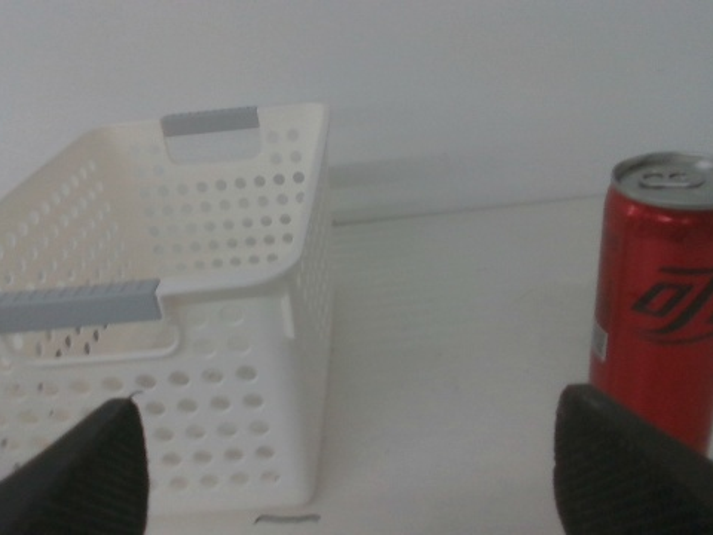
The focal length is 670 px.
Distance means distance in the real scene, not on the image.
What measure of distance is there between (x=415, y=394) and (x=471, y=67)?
31.1 centimetres

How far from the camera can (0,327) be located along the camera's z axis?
261 mm

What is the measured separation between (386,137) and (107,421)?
532mm

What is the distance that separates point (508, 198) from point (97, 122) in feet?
1.254

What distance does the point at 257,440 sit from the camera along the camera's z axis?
309 mm

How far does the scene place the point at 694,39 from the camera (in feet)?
1.902

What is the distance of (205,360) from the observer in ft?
0.910

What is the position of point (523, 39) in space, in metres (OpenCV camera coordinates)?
(0.140, -0.192, 0.574)

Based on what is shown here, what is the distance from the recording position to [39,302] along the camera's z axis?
0.255 meters

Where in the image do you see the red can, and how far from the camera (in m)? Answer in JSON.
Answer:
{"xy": [670, 297], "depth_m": 0.273}

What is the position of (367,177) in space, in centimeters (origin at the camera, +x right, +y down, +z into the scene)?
(1.0, -8.4, 63.0)

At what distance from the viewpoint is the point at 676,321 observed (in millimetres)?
277

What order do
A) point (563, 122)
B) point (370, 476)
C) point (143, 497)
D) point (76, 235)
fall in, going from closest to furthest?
point (143, 497), point (370, 476), point (76, 235), point (563, 122)

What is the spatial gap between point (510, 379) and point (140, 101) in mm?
388

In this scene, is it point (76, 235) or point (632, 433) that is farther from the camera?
point (76, 235)

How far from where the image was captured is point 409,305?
49.9cm

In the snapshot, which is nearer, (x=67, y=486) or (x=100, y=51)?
(x=67, y=486)

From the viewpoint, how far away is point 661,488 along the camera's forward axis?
3.44 inches
